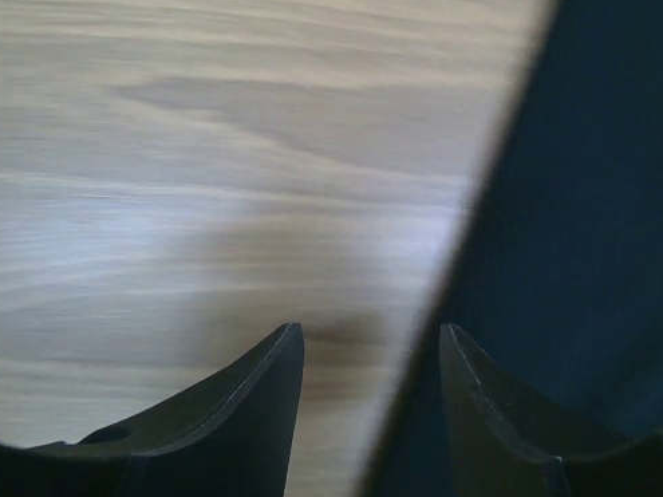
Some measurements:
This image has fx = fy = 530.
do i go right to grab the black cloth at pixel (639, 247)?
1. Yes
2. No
1

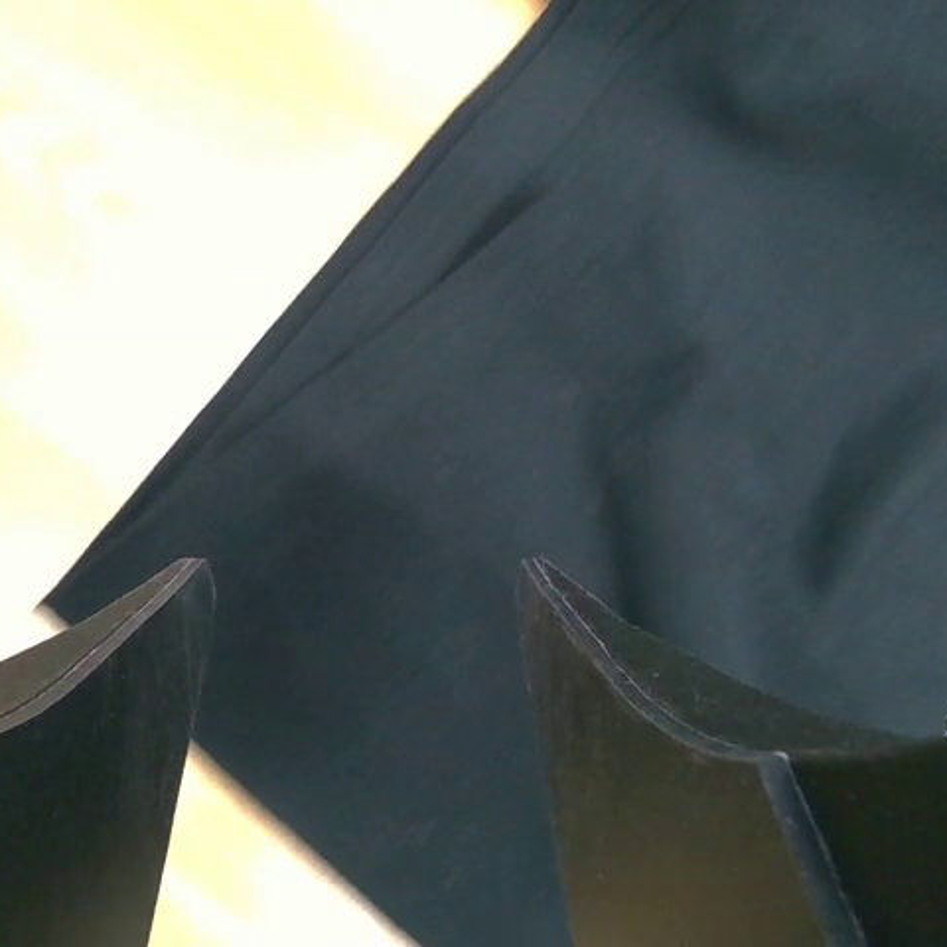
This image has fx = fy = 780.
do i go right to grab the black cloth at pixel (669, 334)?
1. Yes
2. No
1

